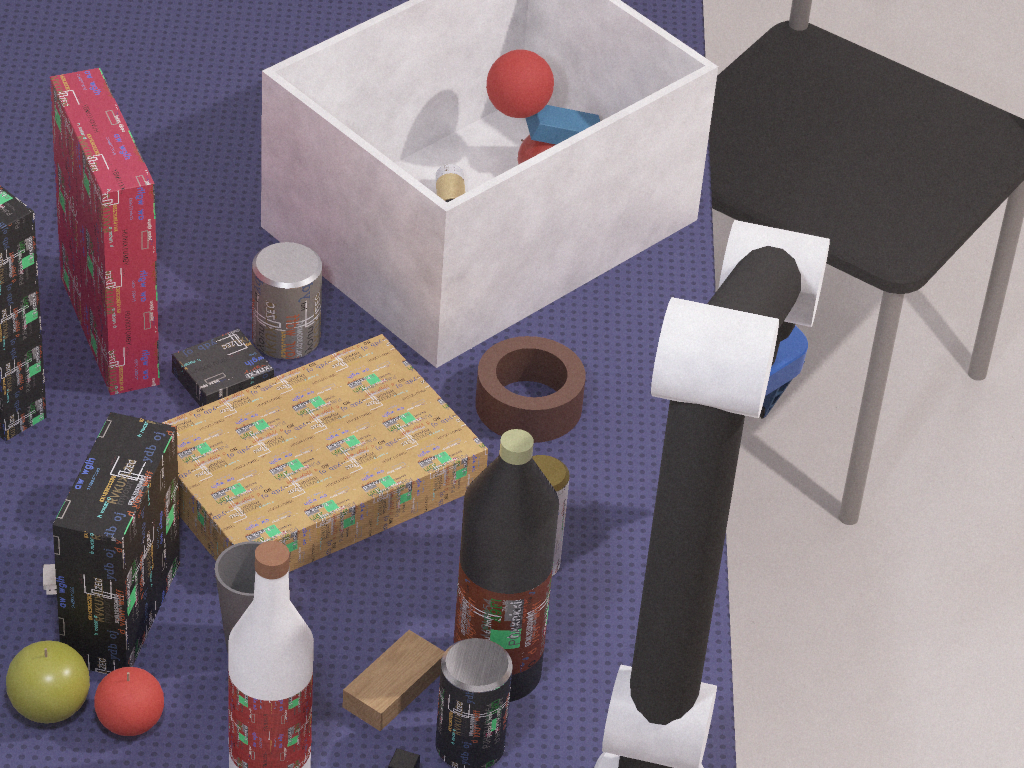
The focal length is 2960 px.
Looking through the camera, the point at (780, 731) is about 387 cm away.
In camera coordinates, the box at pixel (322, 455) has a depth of 301 cm.
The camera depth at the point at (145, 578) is 284 cm.
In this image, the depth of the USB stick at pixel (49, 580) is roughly 292 cm.
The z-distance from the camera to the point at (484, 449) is 303 cm.
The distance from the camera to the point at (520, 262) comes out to 320 cm.
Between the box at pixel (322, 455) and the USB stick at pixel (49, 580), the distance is 30 cm.
